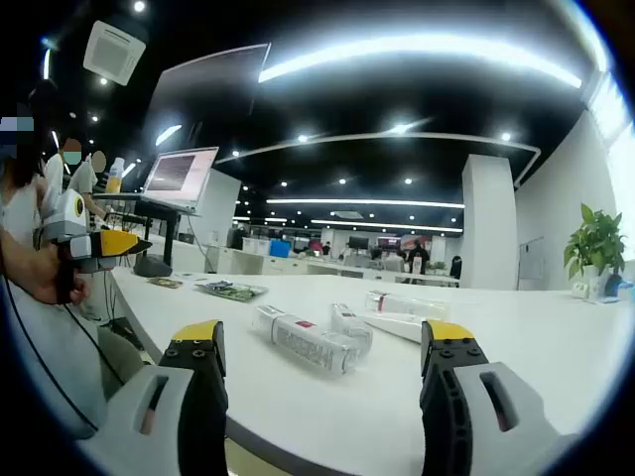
The spot at pixel (310, 162): more than 1.7 metres from the lens or not? -> yes
How far into the scene is the spot at pixel (493, 221), counting from the camera? A rough figure will do. -> 1.9 metres
Determine whether the spot at pixel (438, 145) is positioned at a distance of less than 6.2 metres from the camera. -> yes
